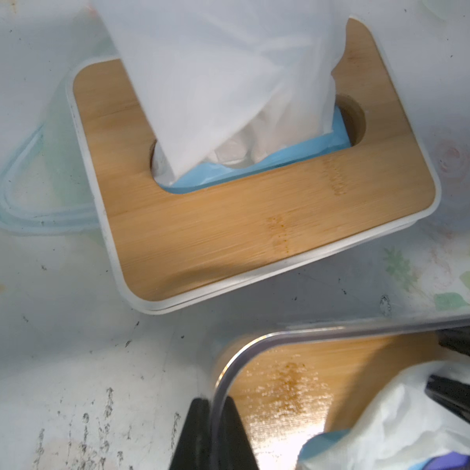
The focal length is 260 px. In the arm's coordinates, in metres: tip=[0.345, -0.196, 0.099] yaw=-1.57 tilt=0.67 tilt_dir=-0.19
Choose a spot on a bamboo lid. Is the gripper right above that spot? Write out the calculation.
Bamboo lid: pixel (252, 227)
Spot straight below the gripper: (194, 356)
Gap right in the picture ≈ 0.021 m
Gap up in the picture ≈ 0.066 m
Picture right, in the arm's axes = (cos(yaw), sin(yaw)) = (cos(-1.57), sin(-1.57)) = (0.001, -1.000)
Picture up, in the arm's axes = (-sin(yaw), cos(yaw)) = (1.000, 0.001)
Move = gap right * picture right + gap up * picture up = 0.021 * (0.001, -1.000) + 0.066 * (1.000, 0.001) = (0.066, -0.021) m
Target = tip + move = (0.345, -0.196) + (0.066, -0.021) = (0.411, -0.217) m
Distance to move = sqrt(0.066^2 + (-0.021)^2) = 0.069 m
Lined up (within 0.02 m)? 0.069 >= 0.02, so no
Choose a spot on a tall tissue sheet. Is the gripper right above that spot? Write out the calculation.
Tall tissue sheet: pixel (224, 81)
Spot straight below the gripper: (194, 356)
Gap right in the picture ≈ -0.005 m, after correcting for the viewing angle (in raw pixels, the point is right of the landing spot)
Gap up in the picture ≈ 0.080 m
Picture right, in the arm's axes = (cos(yaw), sin(yaw)) = (cos(-1.57), sin(-1.57)) = (0.001, -1.000)
Picture up, in the arm's axes = (-sin(yaw), cos(yaw)) = (1.000, 0.001)
Move = gap right * picture right + gap up * picture up = -0.005 * (0.001, -1.000) + 0.080 * (1.000, 0.001) = (0.080, 0.005) m
Target = tip + move = (0.345, -0.196) + (0.080, 0.005) = (0.425, -0.191) m
Distance to move = sqrt(0.080^2 + 0.005^2) = 0.080 m
Lined up (within 0.02 m)? 0.080 >= 0.02, so no
